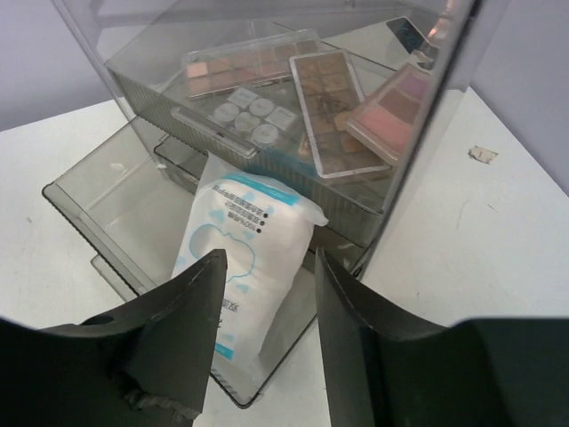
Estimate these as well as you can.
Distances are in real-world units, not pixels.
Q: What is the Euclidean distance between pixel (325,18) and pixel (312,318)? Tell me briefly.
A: They're about 43.5 cm apart.
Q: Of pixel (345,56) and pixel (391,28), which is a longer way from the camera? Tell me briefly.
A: That would be pixel (391,28).
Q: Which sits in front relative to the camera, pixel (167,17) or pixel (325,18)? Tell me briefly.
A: It's pixel (167,17).
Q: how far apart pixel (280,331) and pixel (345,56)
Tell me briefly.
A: Estimated: 24.6 cm.
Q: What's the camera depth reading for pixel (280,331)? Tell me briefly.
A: Around 31.9 cm.
